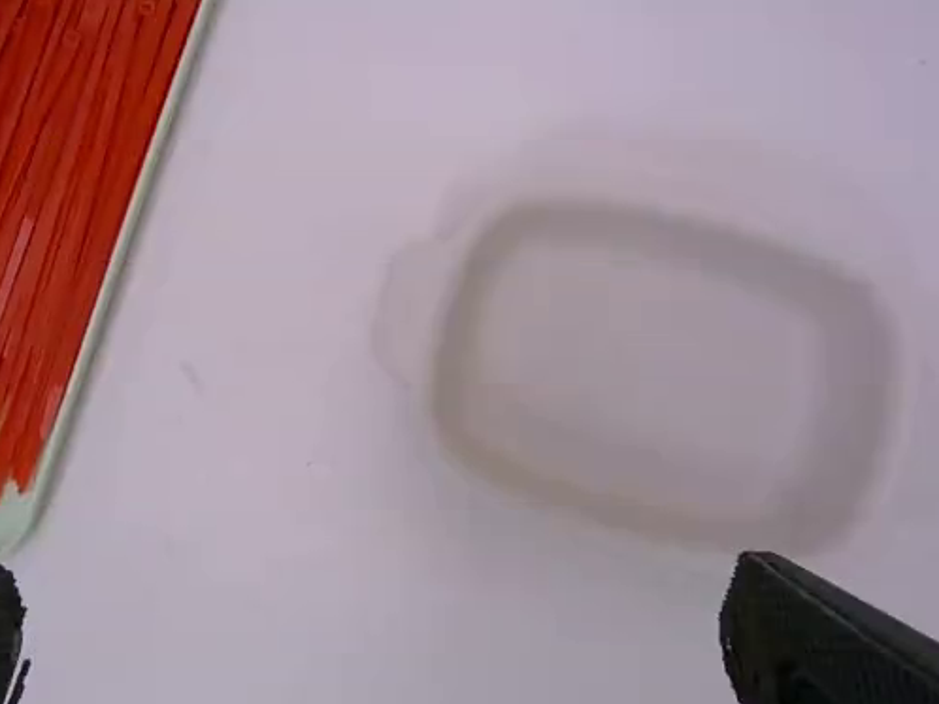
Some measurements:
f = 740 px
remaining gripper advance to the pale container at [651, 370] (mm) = 228
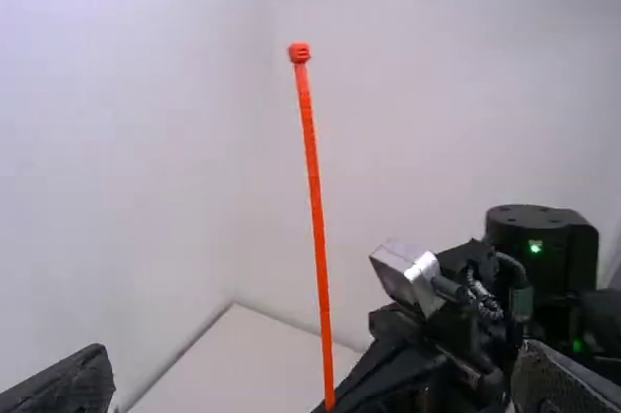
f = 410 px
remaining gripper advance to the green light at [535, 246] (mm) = 164
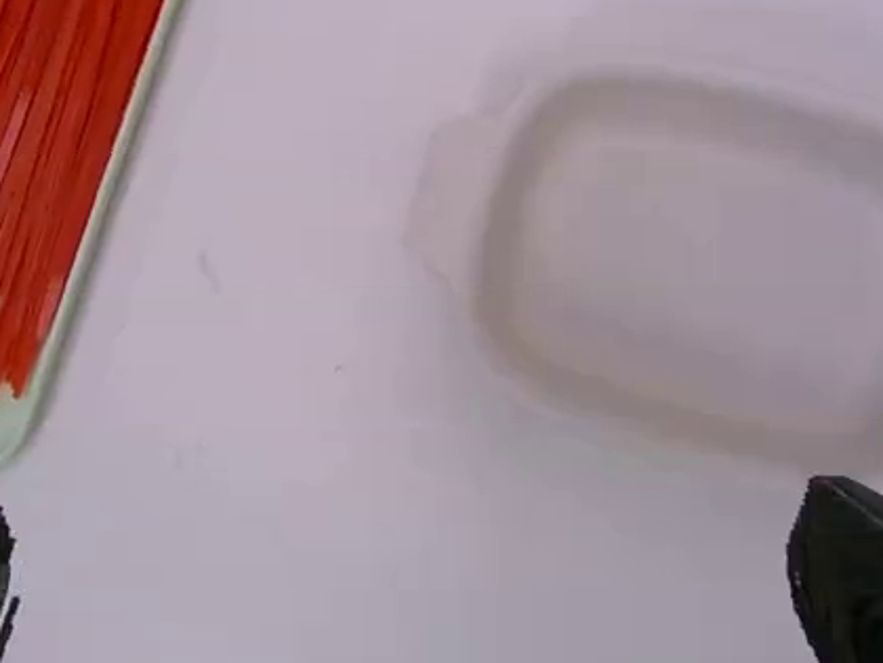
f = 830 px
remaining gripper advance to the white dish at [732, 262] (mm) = 228
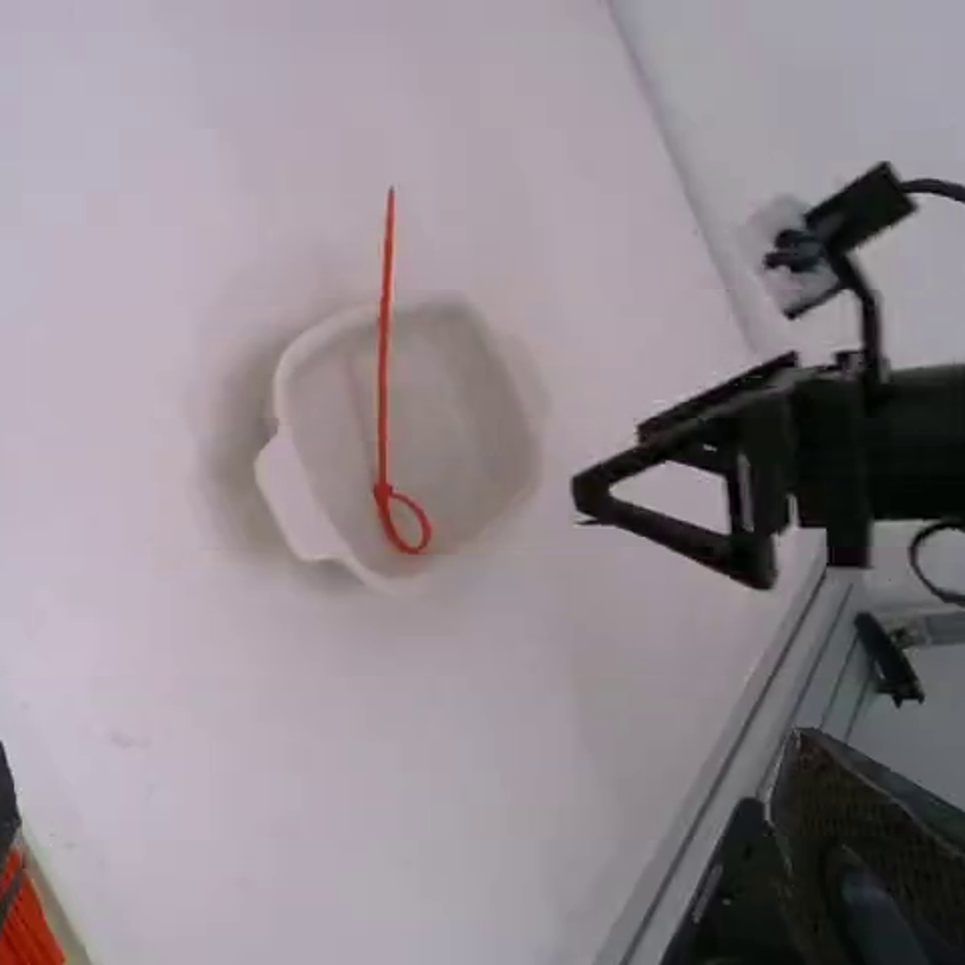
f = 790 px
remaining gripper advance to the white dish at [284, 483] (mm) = 249
